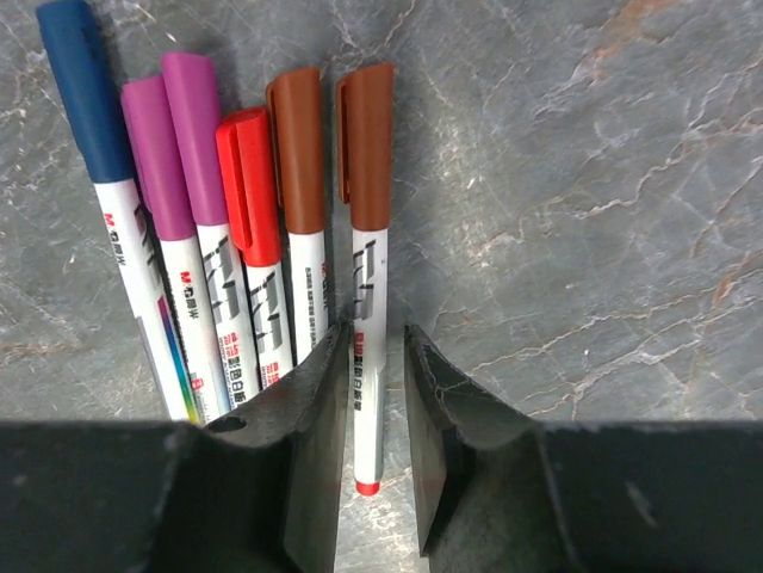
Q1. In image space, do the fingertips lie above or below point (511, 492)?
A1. The fingertips appear above point (511, 492) in the image.

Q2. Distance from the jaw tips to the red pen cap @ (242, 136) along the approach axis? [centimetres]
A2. Looks like 2.0 centimetres.

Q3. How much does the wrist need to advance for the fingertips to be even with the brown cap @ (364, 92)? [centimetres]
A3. Around 2.7 centimetres forward.

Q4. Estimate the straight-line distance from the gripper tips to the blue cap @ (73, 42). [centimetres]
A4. The blue cap @ (73, 42) is 11.1 centimetres away.

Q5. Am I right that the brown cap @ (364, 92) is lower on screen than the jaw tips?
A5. No.

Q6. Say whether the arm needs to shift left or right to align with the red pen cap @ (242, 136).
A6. Easy: left.

